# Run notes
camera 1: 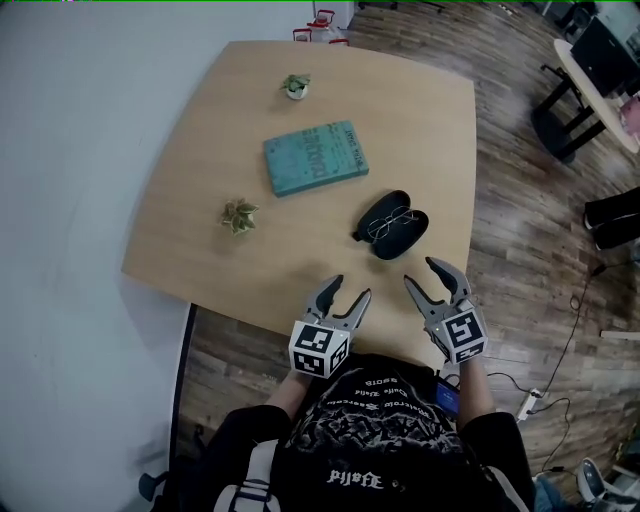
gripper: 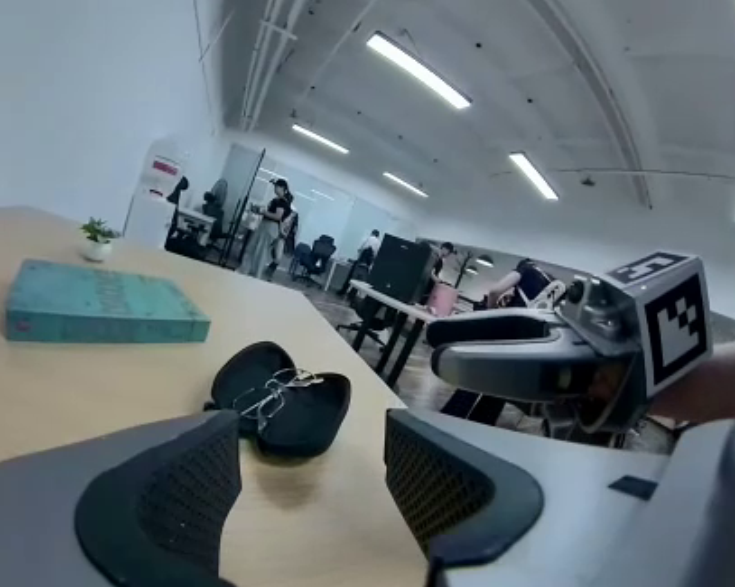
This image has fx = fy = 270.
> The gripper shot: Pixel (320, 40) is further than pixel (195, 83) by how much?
That's about 1.12 metres.
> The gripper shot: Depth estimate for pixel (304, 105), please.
That's 4.62 metres.
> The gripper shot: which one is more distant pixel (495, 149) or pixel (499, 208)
Farther: pixel (499, 208)
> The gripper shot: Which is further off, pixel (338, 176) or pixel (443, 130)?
Pixel (338, 176).
